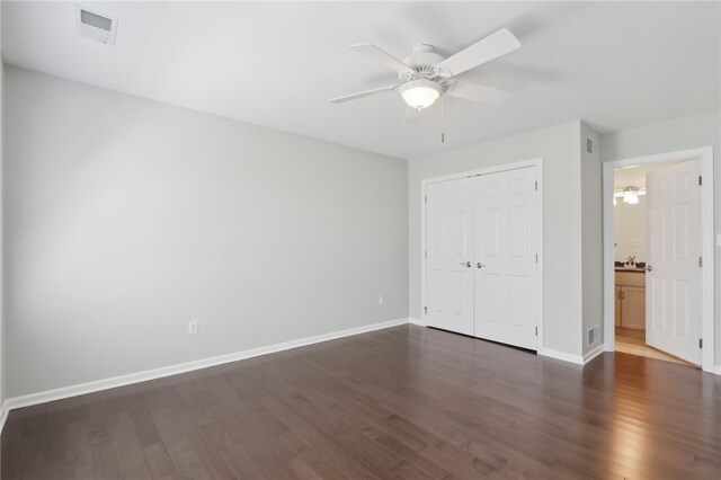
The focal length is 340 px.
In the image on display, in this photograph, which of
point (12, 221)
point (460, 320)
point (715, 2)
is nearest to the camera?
point (715, 2)

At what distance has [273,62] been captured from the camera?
2.44m

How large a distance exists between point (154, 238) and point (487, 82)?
315cm

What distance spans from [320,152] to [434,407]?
122 inches

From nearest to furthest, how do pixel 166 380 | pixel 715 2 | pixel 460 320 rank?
1. pixel 715 2
2. pixel 166 380
3. pixel 460 320

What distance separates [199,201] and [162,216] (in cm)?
36

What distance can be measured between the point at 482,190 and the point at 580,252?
1352 millimetres

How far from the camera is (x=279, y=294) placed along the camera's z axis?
154 inches

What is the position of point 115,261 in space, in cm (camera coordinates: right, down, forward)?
(-208, 19, 292)

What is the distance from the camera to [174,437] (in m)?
2.19

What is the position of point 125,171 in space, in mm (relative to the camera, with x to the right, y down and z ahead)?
(-2033, -590, 2973)

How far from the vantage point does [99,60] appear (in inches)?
96.4

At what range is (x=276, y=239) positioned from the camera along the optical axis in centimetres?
389

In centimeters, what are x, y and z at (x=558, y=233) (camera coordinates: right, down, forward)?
(213, -7, 371)

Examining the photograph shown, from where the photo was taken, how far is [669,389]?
9.50 ft

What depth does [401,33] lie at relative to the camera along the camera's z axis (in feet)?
6.84

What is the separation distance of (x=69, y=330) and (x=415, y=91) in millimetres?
3178

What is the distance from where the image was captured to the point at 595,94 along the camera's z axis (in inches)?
114

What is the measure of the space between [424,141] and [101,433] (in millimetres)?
4082

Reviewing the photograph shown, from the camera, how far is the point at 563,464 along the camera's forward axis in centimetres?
190

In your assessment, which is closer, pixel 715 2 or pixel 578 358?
pixel 715 2

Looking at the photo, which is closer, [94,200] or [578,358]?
[94,200]

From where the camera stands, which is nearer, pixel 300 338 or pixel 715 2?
pixel 715 2
